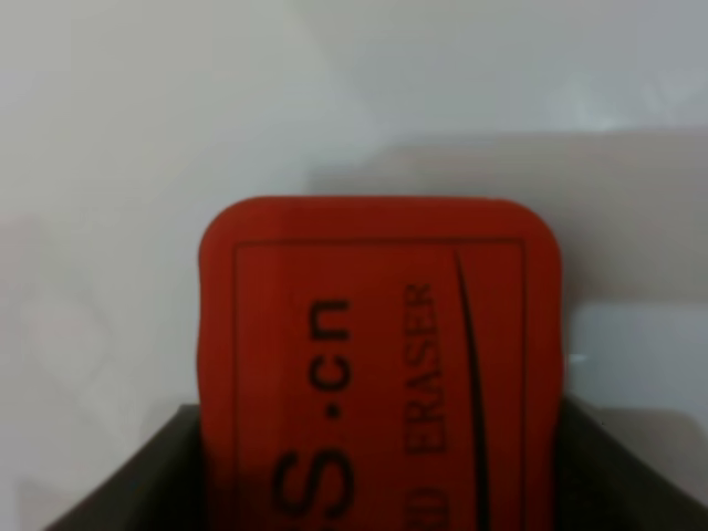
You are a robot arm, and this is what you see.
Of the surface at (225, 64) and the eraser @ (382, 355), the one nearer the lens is the eraser @ (382, 355).
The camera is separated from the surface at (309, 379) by 4.4 inches.
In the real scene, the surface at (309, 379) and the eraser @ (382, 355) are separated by 0.5 inches, point to point.
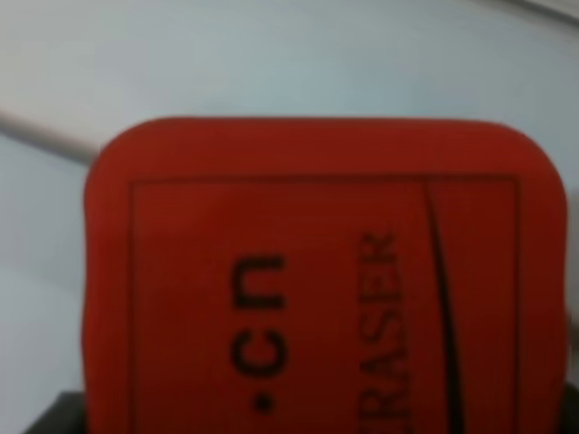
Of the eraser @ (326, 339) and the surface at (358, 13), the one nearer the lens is the eraser @ (326, 339).
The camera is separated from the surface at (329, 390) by 4.4 inches.
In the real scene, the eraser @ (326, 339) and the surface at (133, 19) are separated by 2.8 inches, point to point.
